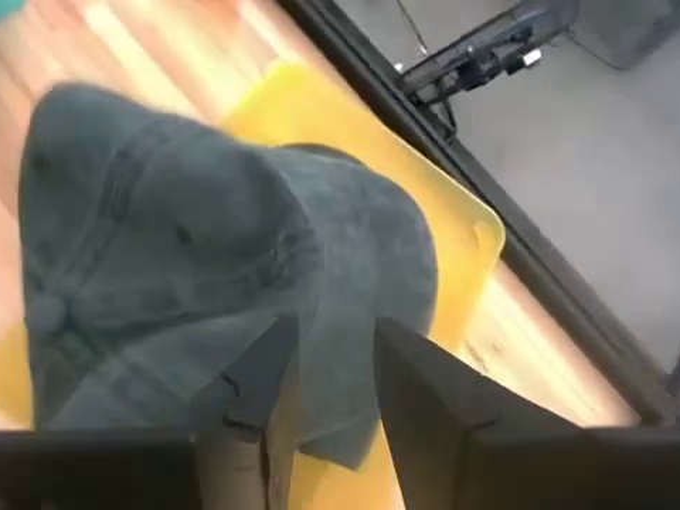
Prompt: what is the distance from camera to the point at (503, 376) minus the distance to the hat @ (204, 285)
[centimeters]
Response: 16.0 cm

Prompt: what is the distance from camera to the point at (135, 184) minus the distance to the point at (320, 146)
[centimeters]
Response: -12.5 cm

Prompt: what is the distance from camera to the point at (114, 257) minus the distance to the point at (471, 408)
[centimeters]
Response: 11.8 cm

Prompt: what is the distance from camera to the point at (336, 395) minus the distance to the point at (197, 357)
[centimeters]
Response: 3.1 cm

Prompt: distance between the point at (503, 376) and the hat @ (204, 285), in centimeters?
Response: 25.0 cm

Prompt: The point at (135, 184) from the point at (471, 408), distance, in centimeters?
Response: 16.6 cm

